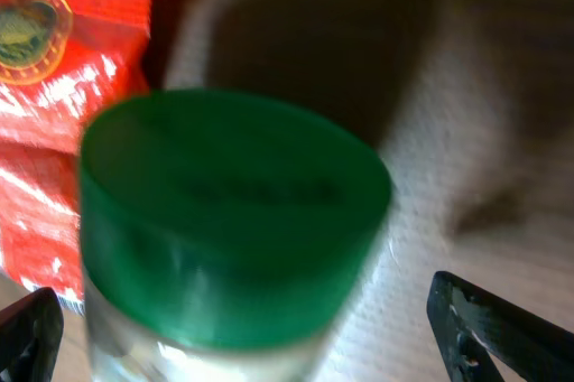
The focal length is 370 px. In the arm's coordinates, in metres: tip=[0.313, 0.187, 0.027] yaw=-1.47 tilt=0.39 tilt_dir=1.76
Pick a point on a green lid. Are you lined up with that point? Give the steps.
Green lid: at (237, 192)
Going straight down, the gripper lands at: (277, 233)
Error right in the picture ≈ 0.002 m
Error up in the picture ≈ 0.039 m
Picture right, in the arm's axes = (cos(yaw), sin(yaw)) = (cos(-1.47), sin(-1.47)) = (0.101, -0.995)
Picture up, in the arm's axes = (-sin(yaw), cos(yaw)) = (0.995, 0.101)
Move = error right × picture right + error up × picture up = 0.002 × (0.101, -0.995) + 0.039 × (0.995, 0.101) = (0.039, 0.002) m
Target = tip + move = (0.313, 0.187) + (0.039, 0.002) = (0.352, 0.189) m
Length of the move = √(0.039² + 0.002²) = 0.039 m
Lined up (within 0.02 m)? 0.039 ≥ 0.02, so no
